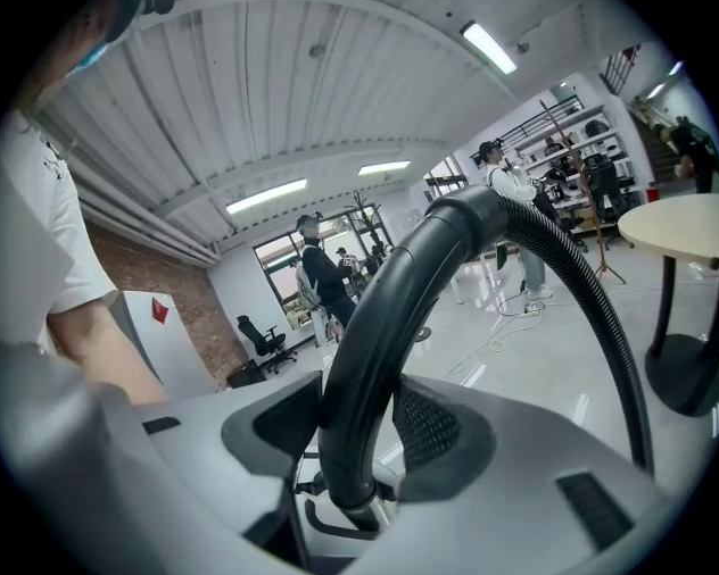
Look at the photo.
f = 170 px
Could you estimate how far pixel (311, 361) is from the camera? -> 2.782 meters
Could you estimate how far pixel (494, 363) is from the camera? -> 1.007 meters
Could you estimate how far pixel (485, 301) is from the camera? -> 1.841 meters
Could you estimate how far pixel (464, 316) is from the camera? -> 1.803 meters
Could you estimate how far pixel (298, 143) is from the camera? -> 1.877 meters
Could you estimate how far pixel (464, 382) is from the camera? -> 1.007 meters
